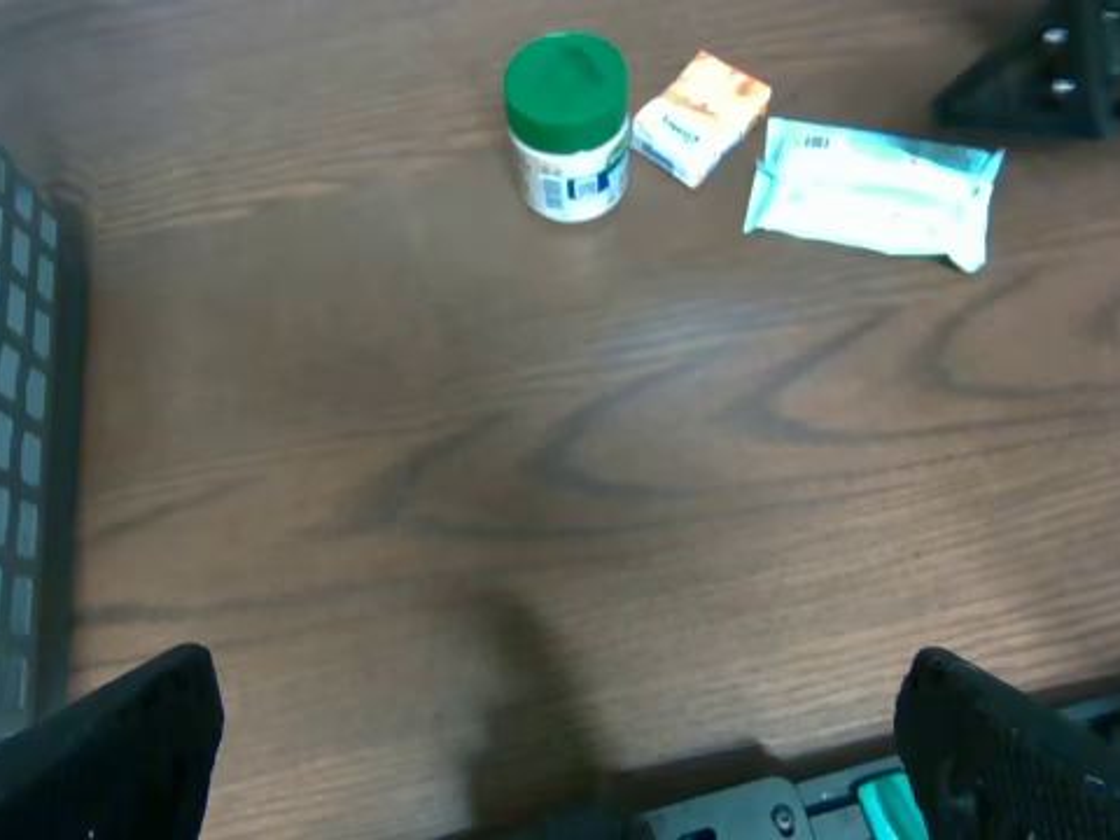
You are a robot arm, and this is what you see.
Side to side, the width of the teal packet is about 0.068 m.
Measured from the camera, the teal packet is 0.427 m away.
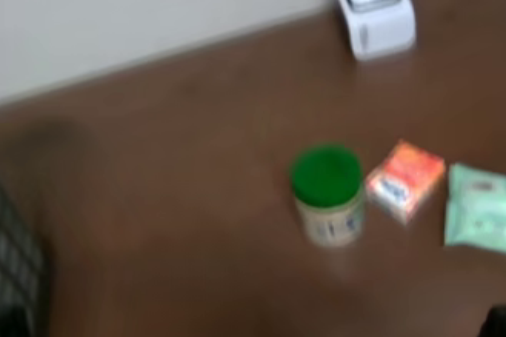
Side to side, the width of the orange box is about 0.075 m.
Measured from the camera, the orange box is 0.505 m away.
